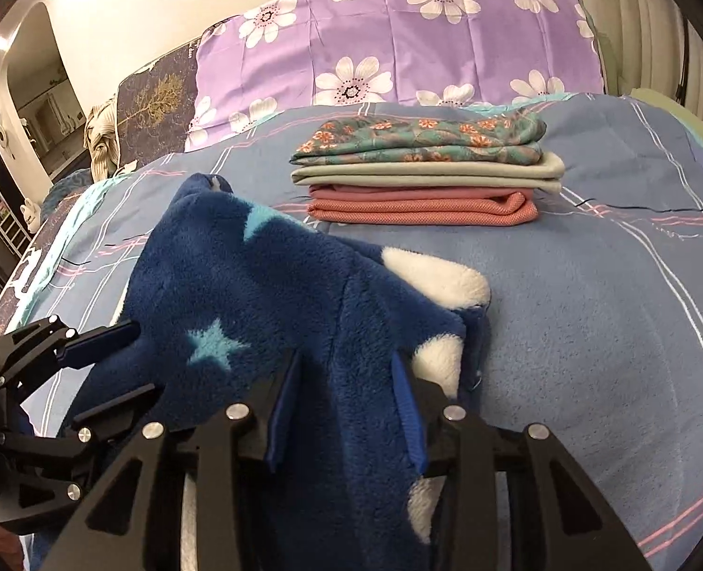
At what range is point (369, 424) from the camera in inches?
3.66

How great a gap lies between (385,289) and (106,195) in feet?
2.778

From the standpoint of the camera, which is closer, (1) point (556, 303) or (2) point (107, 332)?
(2) point (107, 332)

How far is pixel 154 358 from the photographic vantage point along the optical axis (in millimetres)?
113

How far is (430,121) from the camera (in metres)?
0.240

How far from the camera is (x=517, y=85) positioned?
59.1 centimetres

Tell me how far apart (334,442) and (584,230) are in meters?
0.240

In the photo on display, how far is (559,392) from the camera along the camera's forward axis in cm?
11.5

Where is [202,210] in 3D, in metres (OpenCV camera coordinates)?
(-0.090, -0.046, 0.155)

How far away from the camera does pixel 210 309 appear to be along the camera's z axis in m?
0.122

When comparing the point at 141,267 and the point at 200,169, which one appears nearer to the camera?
the point at 141,267

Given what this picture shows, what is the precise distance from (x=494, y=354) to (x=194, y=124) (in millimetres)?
1114

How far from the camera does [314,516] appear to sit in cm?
7.2

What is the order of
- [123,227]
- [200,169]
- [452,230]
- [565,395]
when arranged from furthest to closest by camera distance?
[200,169] > [123,227] > [452,230] > [565,395]

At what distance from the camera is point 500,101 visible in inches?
24.45

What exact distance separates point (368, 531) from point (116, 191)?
882 mm

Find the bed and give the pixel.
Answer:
(605, 317)

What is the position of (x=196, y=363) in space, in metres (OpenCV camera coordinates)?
(-0.067, 0.034, 0.109)
